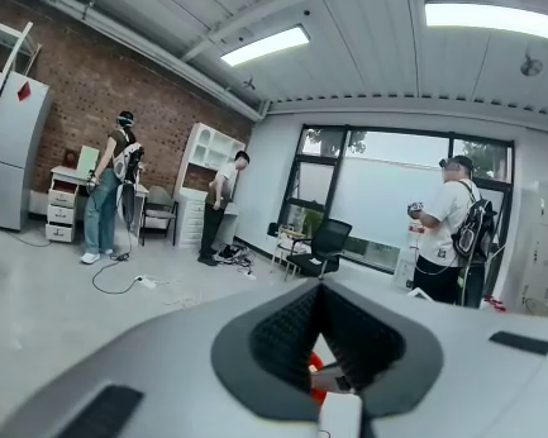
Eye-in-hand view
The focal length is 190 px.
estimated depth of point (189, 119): 2.78 m
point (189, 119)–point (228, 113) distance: 0.77 m
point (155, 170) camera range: 2.69 m
